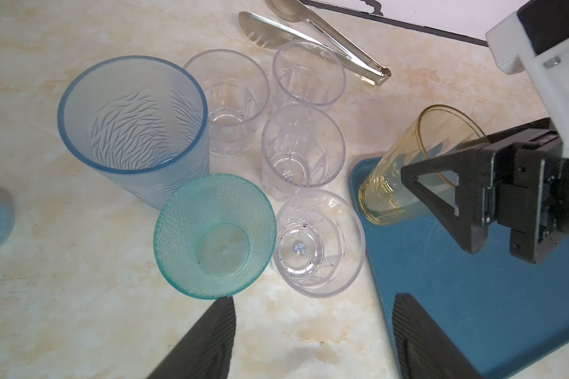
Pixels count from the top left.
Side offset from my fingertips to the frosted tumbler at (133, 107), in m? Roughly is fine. 0.14m left
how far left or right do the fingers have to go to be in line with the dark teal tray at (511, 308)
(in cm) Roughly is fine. 26cm right
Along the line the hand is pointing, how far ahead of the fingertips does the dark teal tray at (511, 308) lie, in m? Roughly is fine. 0.16m
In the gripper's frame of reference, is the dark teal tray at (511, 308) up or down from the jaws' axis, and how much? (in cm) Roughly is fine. 23cm down
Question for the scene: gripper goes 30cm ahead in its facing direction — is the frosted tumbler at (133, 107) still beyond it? no
